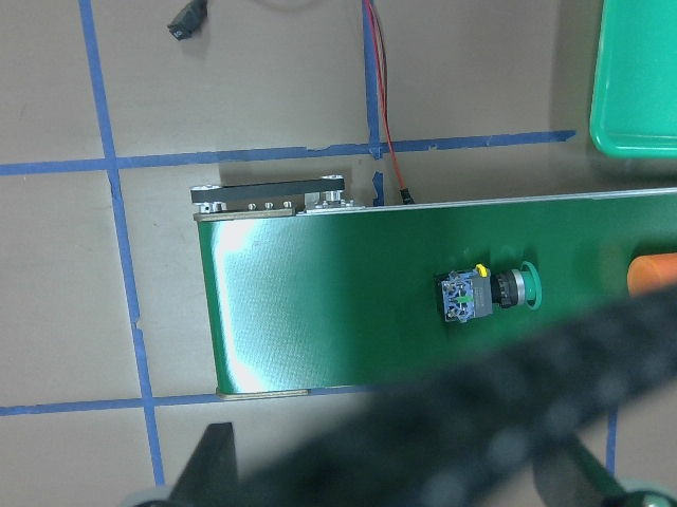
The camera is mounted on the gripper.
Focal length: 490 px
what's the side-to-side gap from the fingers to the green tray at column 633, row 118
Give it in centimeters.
Right 25.7cm

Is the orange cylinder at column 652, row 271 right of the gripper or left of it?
Right

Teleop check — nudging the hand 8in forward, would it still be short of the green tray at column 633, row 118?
Yes

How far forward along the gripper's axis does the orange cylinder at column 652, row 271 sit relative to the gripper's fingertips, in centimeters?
~23.9cm

